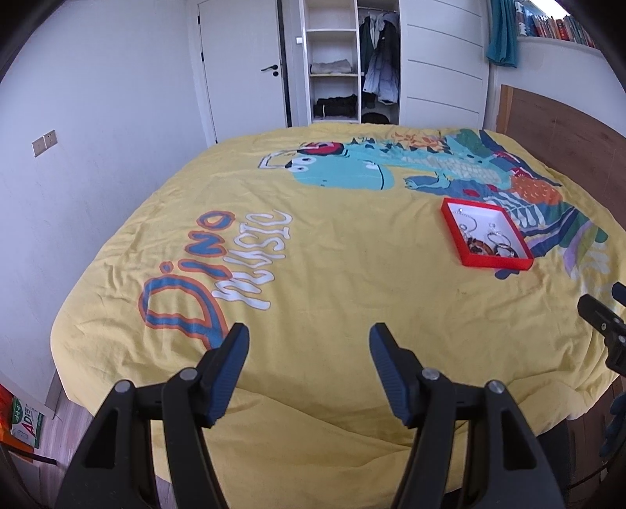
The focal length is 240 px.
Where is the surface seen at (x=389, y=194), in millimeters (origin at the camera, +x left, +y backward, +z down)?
(-218, -620, -191)

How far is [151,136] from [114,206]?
26.00 inches

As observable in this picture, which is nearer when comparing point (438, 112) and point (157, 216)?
point (157, 216)

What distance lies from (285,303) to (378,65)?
69.88 inches

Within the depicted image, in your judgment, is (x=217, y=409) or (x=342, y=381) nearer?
(x=217, y=409)

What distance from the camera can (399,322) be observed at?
345 millimetres

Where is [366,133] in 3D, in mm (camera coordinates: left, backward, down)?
(-296, -1104, -684)

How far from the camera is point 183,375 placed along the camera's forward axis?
70 mm

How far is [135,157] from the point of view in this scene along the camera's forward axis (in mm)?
1285

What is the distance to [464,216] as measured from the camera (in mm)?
534

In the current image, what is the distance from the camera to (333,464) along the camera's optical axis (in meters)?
0.199

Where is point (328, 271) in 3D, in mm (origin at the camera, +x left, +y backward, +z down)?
(-33, -432, 14)

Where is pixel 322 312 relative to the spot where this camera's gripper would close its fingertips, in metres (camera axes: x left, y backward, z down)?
(-0.020, -0.233, 0.040)

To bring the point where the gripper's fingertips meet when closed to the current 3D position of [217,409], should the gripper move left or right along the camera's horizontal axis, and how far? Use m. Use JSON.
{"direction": "left", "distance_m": 0.031}

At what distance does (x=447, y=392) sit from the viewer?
0.062 meters

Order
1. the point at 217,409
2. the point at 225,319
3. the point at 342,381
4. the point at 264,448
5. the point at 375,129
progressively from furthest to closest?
the point at 375,129 > the point at 225,319 > the point at 342,381 > the point at 264,448 > the point at 217,409

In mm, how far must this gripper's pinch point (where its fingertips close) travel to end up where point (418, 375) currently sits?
70

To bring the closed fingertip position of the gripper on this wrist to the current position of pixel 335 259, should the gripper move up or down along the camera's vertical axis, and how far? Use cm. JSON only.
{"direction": "up", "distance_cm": 4.3}

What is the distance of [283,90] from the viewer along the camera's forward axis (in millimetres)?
1684

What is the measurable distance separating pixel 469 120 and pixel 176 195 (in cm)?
200.4

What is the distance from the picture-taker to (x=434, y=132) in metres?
1.128

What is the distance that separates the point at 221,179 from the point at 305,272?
54.2cm

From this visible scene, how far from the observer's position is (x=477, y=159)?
2.834 ft

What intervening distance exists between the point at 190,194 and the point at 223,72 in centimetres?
187.0

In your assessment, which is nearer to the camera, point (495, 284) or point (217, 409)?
point (217, 409)

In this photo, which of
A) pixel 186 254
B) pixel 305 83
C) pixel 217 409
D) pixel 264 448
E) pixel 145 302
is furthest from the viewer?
pixel 305 83

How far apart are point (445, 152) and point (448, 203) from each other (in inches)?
22.29
